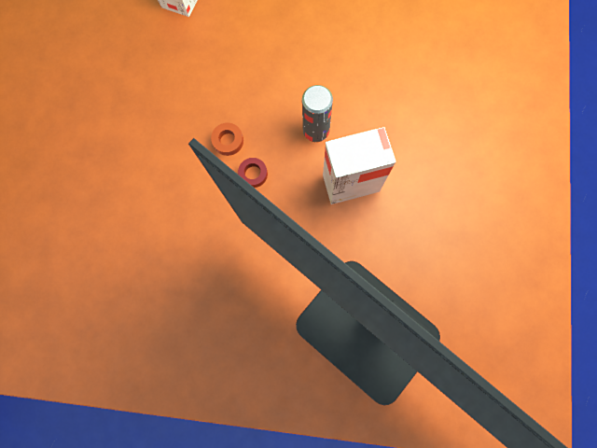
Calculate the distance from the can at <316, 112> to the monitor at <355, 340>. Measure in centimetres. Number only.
40.3
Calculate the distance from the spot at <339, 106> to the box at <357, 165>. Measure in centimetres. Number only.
24.8
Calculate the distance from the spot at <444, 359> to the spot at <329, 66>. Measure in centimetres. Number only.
69.8
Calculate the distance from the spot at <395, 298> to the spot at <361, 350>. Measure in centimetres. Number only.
11.2
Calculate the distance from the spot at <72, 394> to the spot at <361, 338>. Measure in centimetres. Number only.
52.4
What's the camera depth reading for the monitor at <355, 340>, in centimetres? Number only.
80.2
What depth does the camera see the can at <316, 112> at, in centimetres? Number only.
76.5
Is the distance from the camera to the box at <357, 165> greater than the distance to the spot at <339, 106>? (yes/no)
no
